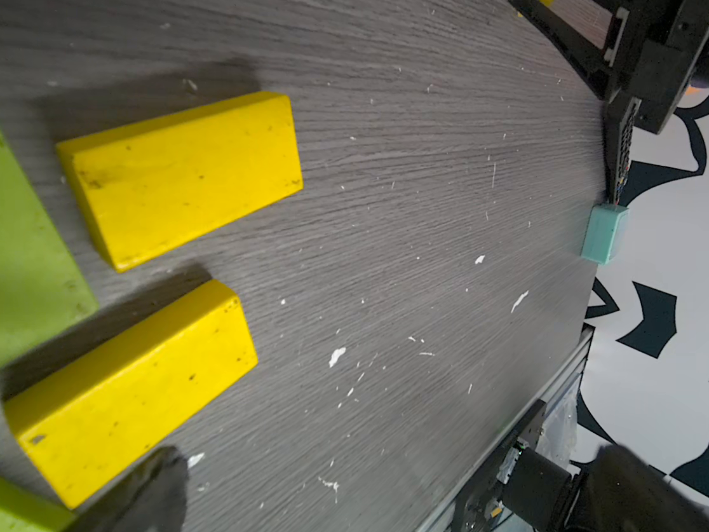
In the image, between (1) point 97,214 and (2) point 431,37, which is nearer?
(1) point 97,214

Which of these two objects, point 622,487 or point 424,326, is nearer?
point 622,487

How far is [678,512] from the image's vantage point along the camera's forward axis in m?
0.068

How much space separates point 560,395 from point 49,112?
2.196 feet

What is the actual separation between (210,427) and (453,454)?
264mm

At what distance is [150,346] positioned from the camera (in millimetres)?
127

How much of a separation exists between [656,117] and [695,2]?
0.151 ft

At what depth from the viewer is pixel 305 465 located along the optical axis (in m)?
0.220

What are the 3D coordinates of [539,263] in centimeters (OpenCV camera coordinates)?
(17.6, -0.3, 39.4)

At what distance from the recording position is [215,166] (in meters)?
0.121

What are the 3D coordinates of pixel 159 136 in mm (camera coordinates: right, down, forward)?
(-48, -31, 108)

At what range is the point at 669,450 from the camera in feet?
2.099

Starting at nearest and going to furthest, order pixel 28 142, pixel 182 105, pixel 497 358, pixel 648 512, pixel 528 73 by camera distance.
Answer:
pixel 648 512
pixel 28 142
pixel 182 105
pixel 528 73
pixel 497 358

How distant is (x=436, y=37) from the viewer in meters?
0.191

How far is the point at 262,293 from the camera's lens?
166 millimetres

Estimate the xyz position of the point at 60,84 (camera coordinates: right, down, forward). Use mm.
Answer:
(-69, -40, 102)

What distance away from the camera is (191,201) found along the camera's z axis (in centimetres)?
11.9

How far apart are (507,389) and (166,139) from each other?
412 millimetres

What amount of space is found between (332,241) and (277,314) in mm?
36

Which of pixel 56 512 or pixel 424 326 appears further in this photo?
pixel 424 326

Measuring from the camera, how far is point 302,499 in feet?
0.748

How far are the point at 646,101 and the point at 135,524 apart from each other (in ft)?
0.740

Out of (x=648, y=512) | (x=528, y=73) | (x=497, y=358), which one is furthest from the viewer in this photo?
(x=497, y=358)
